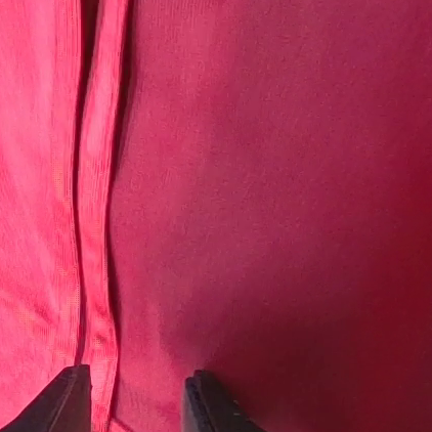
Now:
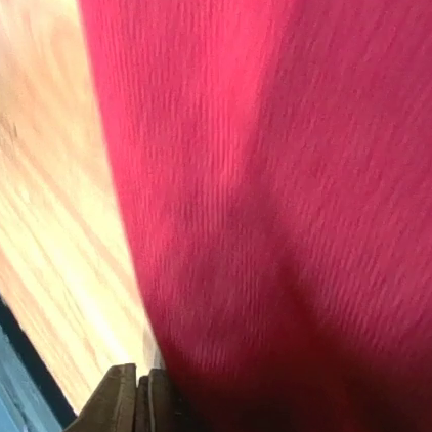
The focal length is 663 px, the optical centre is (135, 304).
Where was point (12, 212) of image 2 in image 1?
out of view
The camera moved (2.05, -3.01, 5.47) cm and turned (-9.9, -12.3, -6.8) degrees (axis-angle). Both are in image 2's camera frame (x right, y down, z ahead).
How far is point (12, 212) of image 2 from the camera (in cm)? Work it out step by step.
Same point in image 1: out of view, so can't triangulate
Depth by eye ≈ 20.9 cm
